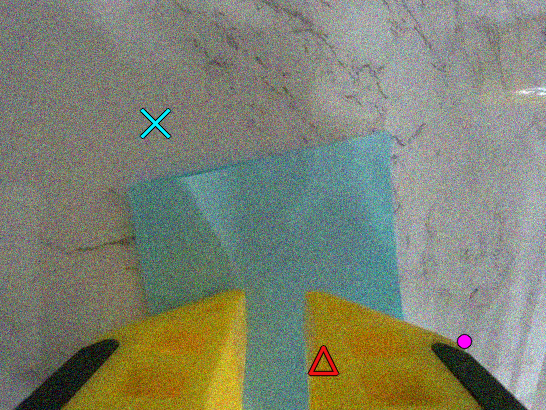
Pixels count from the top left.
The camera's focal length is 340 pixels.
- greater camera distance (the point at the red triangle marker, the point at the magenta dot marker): the point at the magenta dot marker
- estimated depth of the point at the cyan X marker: 2.8 inches
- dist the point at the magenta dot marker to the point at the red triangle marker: 8.7 inches
